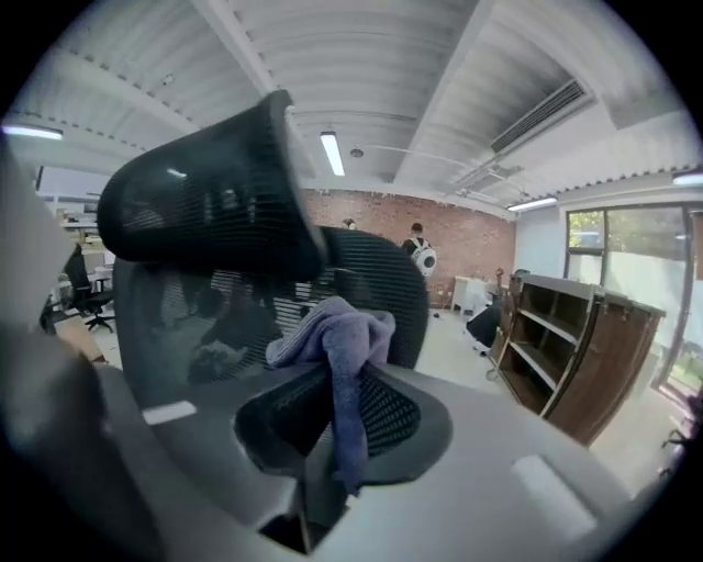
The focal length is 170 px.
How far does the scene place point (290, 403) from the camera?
0.062 meters

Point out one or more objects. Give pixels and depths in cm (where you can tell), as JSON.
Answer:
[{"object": "mesh backrest", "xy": [209, 263]}, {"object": "cloth", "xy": [336, 328], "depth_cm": 9.1}]

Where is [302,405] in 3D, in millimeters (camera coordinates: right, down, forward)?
(-24, 66, 68)

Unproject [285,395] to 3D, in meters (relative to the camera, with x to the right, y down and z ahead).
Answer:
(-0.029, 0.054, 0.061)

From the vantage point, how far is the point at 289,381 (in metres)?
0.066

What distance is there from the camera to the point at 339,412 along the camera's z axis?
0.279ft

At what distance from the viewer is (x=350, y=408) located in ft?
0.280

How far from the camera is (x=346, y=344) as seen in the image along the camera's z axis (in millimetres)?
89

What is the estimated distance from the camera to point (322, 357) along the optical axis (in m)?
0.093

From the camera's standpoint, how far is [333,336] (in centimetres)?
9.0

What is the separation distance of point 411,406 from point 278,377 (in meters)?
0.061

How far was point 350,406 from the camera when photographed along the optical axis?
3.37 inches

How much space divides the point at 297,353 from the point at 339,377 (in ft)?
0.097
